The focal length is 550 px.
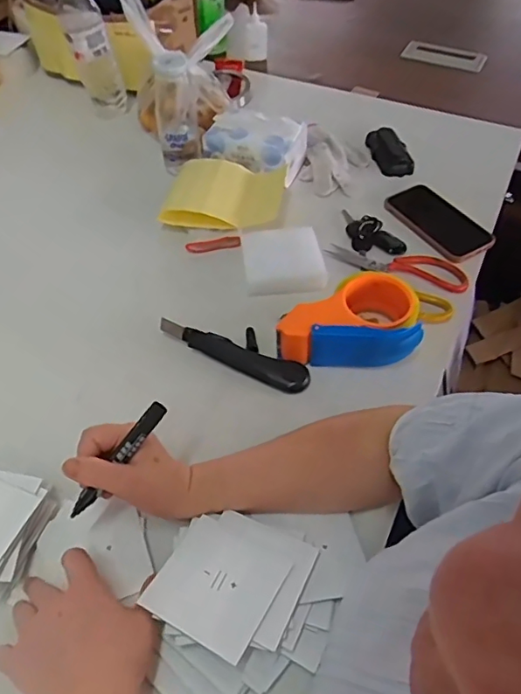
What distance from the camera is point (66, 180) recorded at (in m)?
0.81

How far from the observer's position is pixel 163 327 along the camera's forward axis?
0.64m

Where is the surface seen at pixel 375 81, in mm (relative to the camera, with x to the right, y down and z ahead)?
(219, -506, 1042)

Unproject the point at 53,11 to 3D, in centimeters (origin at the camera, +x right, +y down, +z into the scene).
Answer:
(-34.7, -56.3, 91.8)

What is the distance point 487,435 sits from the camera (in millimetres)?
364

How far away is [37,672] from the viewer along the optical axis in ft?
1.19

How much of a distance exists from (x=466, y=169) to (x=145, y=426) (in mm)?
834

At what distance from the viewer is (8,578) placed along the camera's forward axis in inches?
17.50

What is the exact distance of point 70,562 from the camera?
43.0 cm

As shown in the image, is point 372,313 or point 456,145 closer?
point 372,313

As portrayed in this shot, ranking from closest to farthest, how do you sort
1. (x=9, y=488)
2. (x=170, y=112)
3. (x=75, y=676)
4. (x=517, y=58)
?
(x=75, y=676) → (x=9, y=488) → (x=170, y=112) → (x=517, y=58)

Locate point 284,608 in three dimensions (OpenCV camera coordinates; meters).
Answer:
(0.018, 0.200, 0.418)

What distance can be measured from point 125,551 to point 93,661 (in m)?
0.12

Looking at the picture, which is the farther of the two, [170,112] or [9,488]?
[170,112]

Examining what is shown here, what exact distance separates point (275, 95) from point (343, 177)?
326 millimetres

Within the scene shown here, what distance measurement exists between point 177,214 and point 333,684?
573 mm

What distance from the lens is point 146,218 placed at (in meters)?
0.81

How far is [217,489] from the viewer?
18.92 inches

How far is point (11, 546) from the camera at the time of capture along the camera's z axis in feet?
1.48

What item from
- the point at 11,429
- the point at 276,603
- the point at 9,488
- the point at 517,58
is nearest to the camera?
the point at 276,603

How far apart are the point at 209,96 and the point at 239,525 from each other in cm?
68.1

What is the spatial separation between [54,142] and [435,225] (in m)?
0.59

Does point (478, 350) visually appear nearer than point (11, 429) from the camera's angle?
No
